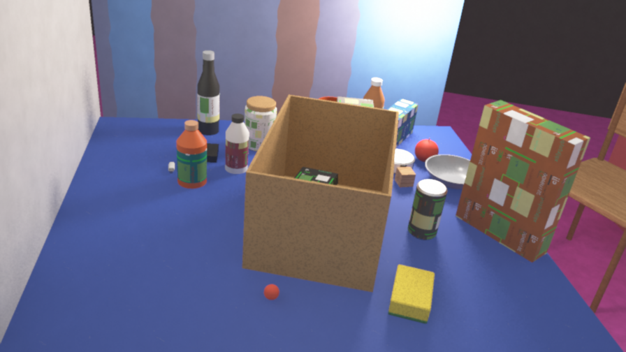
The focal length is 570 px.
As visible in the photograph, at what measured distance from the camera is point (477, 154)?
1263 mm

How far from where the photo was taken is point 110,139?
1.528 meters

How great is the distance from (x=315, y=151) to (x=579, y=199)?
57.11 inches

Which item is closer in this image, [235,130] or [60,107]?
[60,107]

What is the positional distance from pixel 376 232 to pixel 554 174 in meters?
0.393

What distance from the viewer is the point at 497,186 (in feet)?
4.086

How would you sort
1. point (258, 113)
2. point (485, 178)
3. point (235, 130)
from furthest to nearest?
point (258, 113), point (235, 130), point (485, 178)

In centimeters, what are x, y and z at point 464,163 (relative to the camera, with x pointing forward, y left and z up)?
(153.8, -40.8, 3.3)

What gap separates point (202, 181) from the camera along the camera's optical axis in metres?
1.364

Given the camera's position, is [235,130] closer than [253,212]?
No

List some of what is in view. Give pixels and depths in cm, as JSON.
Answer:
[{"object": "block", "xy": [404, 177], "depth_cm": 143.8}, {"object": "can", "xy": [427, 209], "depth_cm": 121.9}, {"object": "bottle", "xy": [191, 157], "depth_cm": 131.3}, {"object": "ball", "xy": [271, 292], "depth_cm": 103.8}]

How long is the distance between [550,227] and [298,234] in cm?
54.8

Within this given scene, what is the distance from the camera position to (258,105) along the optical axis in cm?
148.4

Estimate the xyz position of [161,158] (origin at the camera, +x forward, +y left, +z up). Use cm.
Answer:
(146.4, 38.8, 4.4)

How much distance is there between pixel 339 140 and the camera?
137.0cm

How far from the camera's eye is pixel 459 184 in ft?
4.654

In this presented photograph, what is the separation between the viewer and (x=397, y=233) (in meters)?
1.276

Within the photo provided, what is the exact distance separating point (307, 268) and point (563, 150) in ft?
1.793
